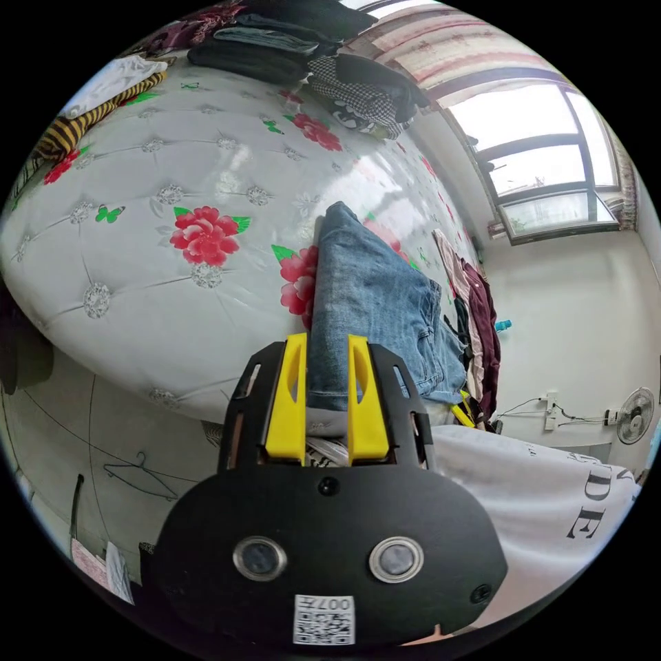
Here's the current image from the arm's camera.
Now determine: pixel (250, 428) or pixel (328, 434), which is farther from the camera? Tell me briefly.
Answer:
Pixel (328, 434) is deeper.
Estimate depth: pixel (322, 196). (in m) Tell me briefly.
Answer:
0.284 m, roughly.
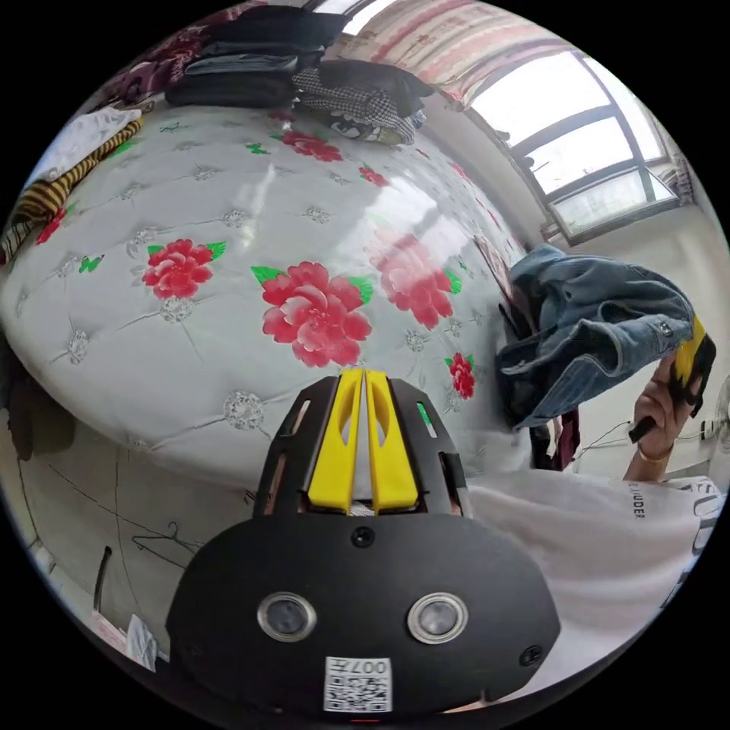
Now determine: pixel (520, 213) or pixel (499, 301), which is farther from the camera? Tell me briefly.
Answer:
Pixel (520, 213) is deeper.
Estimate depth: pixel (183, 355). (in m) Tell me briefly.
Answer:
0.142 m, roughly.
